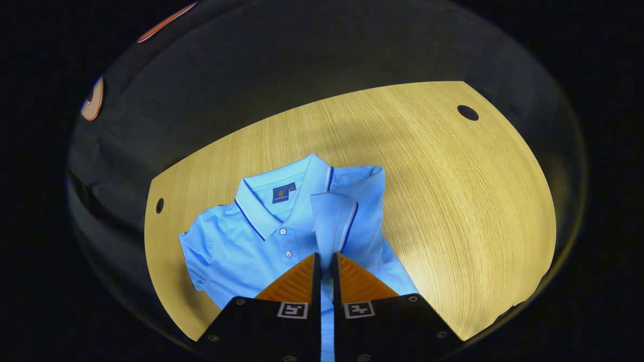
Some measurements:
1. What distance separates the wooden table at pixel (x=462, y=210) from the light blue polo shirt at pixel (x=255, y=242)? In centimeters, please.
approximately 30.0 centimetres
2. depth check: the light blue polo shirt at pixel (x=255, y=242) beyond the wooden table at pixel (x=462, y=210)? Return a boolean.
true
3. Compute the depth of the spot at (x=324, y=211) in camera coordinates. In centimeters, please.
approximately 15.7 centimetres
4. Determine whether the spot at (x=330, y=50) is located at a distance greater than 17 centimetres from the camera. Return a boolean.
true
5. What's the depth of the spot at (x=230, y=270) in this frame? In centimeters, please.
approximately 21.3 centimetres
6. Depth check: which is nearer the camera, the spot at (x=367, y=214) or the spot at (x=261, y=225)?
the spot at (x=367, y=214)
